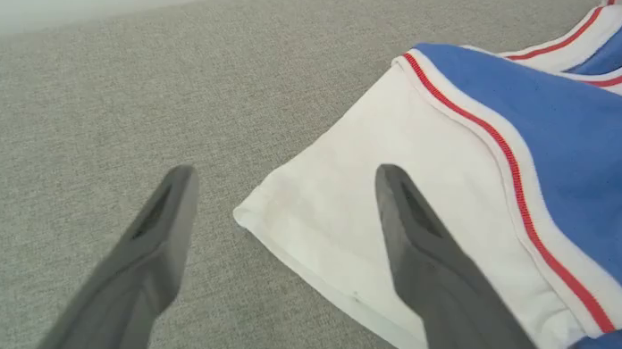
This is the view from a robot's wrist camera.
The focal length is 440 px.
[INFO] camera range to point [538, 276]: 7.3 in.
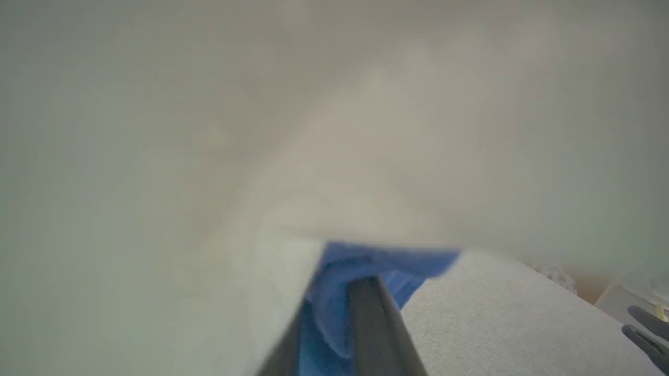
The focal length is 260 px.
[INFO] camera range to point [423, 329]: 16.1 in.
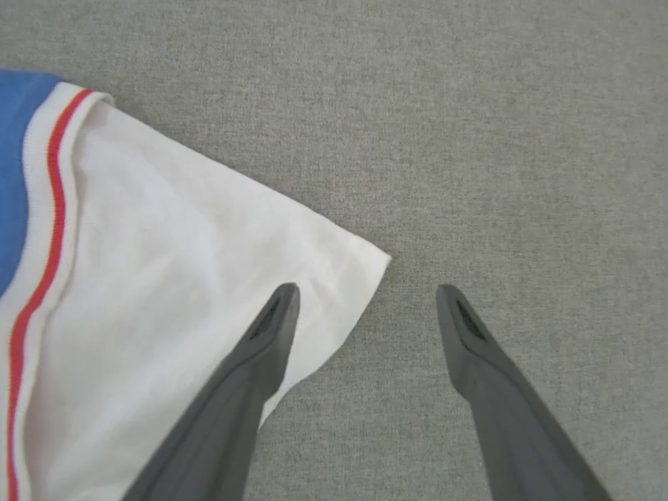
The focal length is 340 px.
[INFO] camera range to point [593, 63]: 6.3 in.
